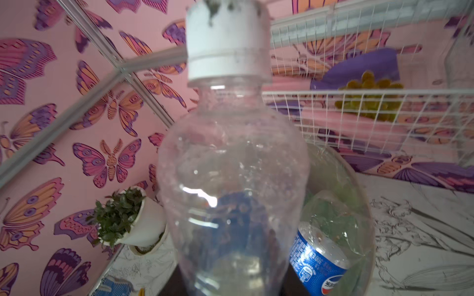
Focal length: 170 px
The along-axis distance from the fingertips to the blue Pepsi label works out to 2.7 cm.
Relative to the jaws, the side-to-side position of the blue Pepsi label is 8.1 cm to the right.
Measured sideways from the fingers, the position of the bottle at x=242, y=241 is 0.3 cm to the right.
